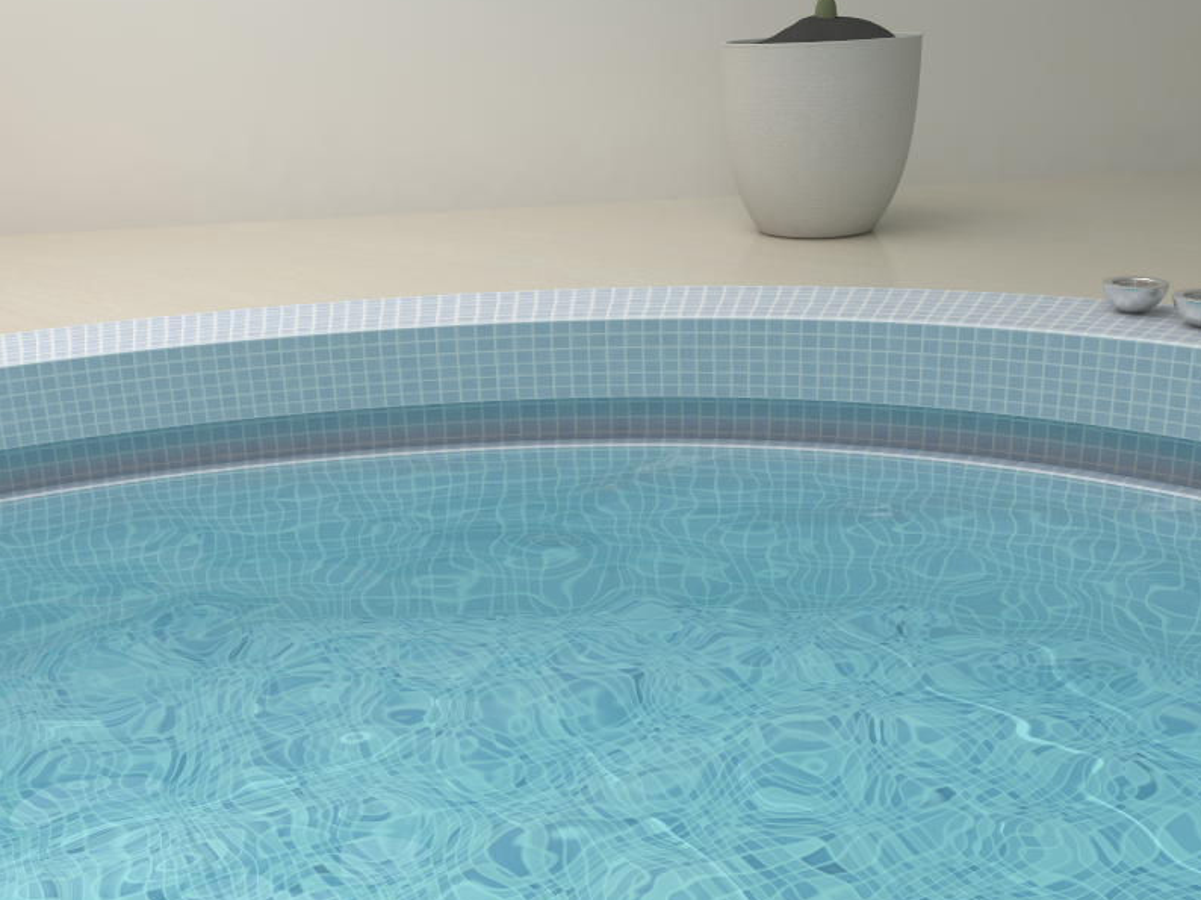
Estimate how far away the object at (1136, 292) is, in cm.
306.8
